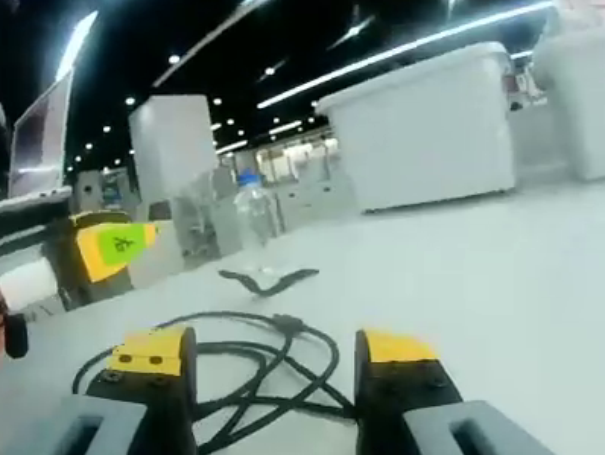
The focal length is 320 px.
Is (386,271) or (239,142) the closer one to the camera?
(386,271)

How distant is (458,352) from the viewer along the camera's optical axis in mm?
169

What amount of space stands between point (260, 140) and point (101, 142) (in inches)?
114.20

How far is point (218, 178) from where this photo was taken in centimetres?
392.6

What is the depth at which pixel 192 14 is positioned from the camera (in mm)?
2761

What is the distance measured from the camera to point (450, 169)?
570 millimetres

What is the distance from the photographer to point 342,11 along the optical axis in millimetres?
3339

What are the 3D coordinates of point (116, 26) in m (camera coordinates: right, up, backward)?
(-2.013, 2.089, -2.526)

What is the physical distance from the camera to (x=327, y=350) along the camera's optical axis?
0.215 meters

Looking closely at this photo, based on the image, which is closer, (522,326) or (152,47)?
(522,326)

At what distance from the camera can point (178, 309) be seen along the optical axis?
347 millimetres

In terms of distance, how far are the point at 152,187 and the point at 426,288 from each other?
4886mm

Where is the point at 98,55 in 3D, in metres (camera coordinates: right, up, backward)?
(-2.485, 1.990, -2.895)

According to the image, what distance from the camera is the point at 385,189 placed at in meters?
0.673

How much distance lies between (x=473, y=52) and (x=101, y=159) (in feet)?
19.331

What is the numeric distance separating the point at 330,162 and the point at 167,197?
8.399 feet

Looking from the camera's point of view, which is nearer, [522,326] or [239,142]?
[522,326]
